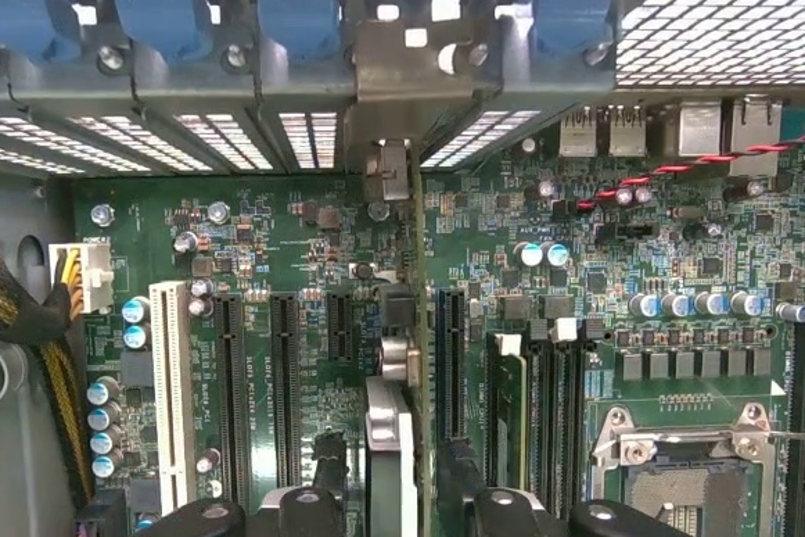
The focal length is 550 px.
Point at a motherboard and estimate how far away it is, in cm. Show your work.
Location: (618, 293)
Edge pixels: (87, 368), (794, 349)
Apparent size = sqrt((794 - 87)^2 + (368 - 349)^2) = 707 px
True size: about 27.5 cm
Distance = focal length * true size / apparent size = 550 * 27.5 / 707 = 21.4 cm
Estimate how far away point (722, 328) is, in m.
0.212
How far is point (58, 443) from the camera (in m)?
0.195
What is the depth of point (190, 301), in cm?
19.8
